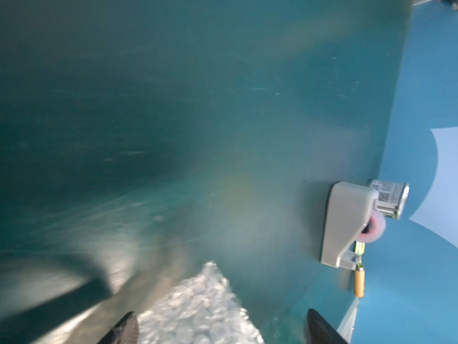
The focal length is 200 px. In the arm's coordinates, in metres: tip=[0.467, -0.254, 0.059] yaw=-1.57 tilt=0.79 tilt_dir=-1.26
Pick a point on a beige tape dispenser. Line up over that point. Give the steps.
Beige tape dispenser: at (344, 221)
Spot straight below the gripper: (175, 262)
Gap right in the picture ≈ 0.243 m
Gap up in the picture ≈ -0.039 m (measured parallel to the ground, though from here the point appears above the landing spot)
Picture right, in the arm's axes = (cos(yaw), sin(yaw)) = (cos(-1.57), sin(-1.57)) = (0.001, -1.000)
Picture up, in the arm's axes = (-sin(yaw), cos(yaw)) = (1.000, 0.001)
Move = gap right * picture right + gap up * picture up = 0.243 * (0.001, -1.000) + (-0.039) * (1.000, 0.001) = (-0.039, -0.243) m
Goal = tip + move = (0.467, -0.254) + (-0.039, -0.243) = (0.428, -0.497) m
Distance to move = sqrt((-0.039)^2 + (-0.243)^2) = 0.246 m
Lined up to begin with (within 0.02 m)? 0.246 >= 0.02, so no
